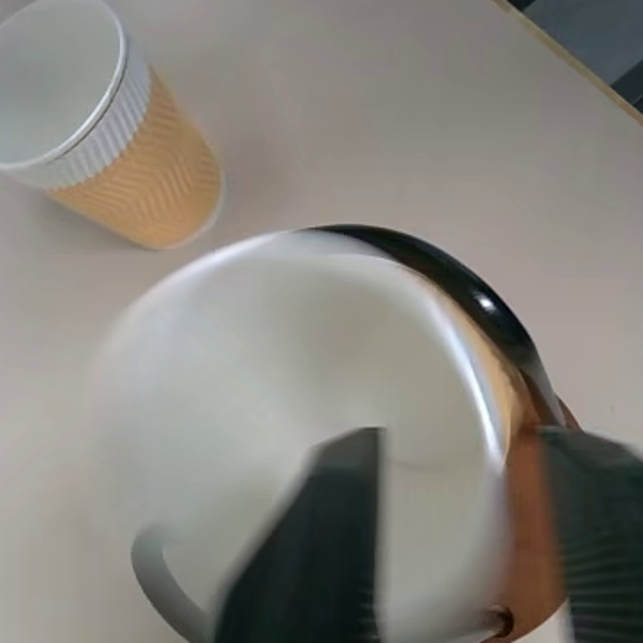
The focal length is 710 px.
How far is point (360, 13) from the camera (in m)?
0.31
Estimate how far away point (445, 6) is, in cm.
30.2
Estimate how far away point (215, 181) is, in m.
0.30
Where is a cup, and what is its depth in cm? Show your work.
Position in the image: (129, 176)
Endpoints: (61, 203), (139, 50)
Apparent size = √((139 - 61)² + (203 - 50)²) = 172 px
True size ≈ 6.2 cm
Depth = focal length × true size / apparent size = 710 × 6.2 / 172 = 25.6 cm
